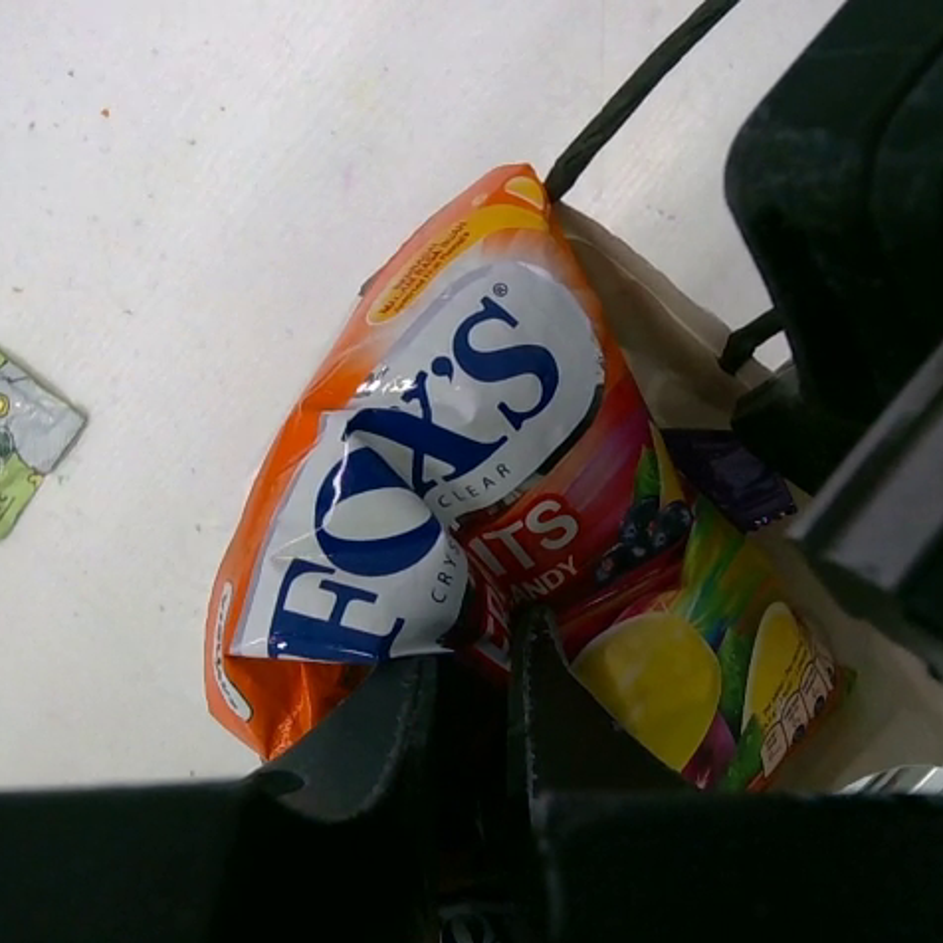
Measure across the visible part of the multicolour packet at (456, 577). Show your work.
Real size ≈ 8.4 cm
Edge pixels: (222, 720), (666, 451)
Apparent size = √((666 - 222)² + (720 - 451)²) = 519 px
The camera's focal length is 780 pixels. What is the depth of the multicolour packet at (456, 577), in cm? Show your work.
Distance = focal length × real size / apparent size = 780 × 8.4 / 519 = 12.6 cm
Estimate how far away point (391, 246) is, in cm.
34.1
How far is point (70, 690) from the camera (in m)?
0.379
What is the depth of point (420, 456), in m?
0.120
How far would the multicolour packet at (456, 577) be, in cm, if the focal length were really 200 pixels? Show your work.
Distance = focal length × real size / apparent size = 200 × 8.4 / 519 = 3.2 cm
